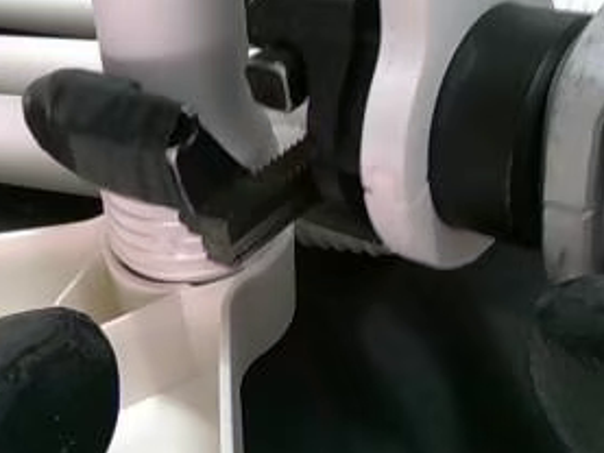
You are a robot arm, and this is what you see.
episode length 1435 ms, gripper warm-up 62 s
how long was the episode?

1435 ms

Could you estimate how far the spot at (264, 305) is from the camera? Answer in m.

0.237

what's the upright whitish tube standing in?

it's standing in the pale plastic base with the raised ribs.

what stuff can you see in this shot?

there's an upright whitish tube, a pale plastic base, some white bars, a black and white tool with toothed edges, and dark rounded fingertips.

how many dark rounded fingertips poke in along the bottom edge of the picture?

there are two, one in each bottom corner.

